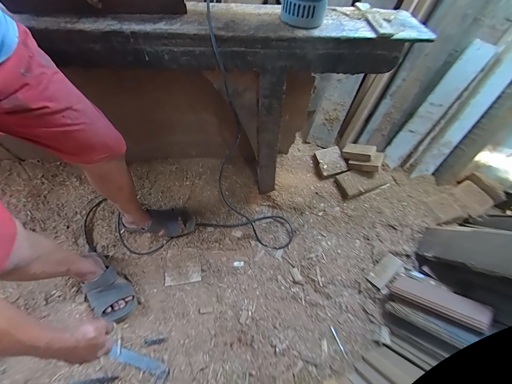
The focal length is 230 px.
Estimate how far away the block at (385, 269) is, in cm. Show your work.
Edge pixels: (398, 258), (372, 284)
True size ~ 12.9 cm
Size in the image = sqrt((398 - 372)**2 + (284 - 258)**2) = 37 px
Distance = focal length * true size / size in the image = 230 * 12.9 / 37 = 80.2 cm
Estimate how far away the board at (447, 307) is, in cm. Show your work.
Edge pixels: (393, 281), (492, 322)
True size ~ 31.9 cm
Size in the image = sqrt((492 - 393)**2 + (322 - 281)**2) = 107 px
Distance = focal length * true size / size in the image = 230 * 31.9 / 107 = 68.6 cm
